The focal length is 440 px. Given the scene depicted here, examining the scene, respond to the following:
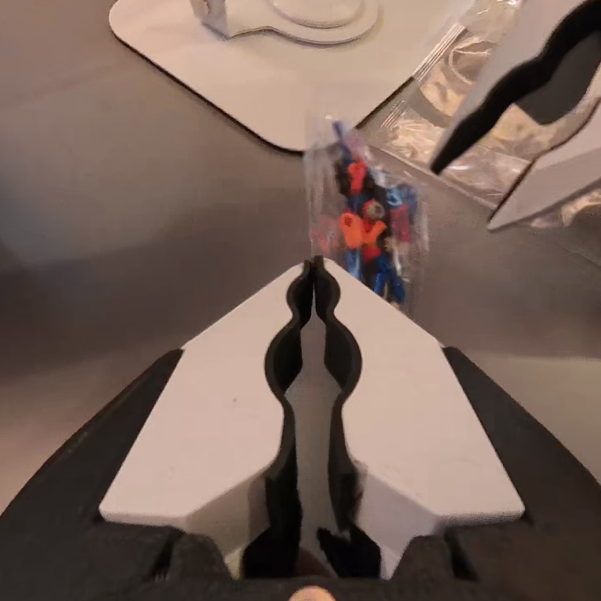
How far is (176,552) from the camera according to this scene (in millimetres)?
58

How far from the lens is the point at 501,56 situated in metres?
0.158

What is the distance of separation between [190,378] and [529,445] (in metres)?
0.063

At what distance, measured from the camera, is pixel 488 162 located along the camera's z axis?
0.835 feet

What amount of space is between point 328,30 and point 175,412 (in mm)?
282

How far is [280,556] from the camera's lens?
0.157 meters

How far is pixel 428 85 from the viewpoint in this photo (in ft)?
0.912

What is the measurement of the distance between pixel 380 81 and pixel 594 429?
0.735 feet

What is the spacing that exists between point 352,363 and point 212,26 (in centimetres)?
25.8

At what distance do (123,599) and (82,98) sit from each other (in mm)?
262

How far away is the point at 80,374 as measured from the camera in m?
0.180

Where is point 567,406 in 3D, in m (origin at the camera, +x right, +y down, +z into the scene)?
(0.120, 0.048, 0.193)

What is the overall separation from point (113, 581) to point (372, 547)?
12.9 cm

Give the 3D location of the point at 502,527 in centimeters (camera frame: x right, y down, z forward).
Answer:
(2.9, 3.2, 6.1)

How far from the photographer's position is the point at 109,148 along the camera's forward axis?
0.233 m

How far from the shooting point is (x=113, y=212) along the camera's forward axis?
0.216 m

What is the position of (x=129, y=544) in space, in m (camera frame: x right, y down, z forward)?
(-0.023, 0.033, 0.060)

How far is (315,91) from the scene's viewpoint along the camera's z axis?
0.865 ft
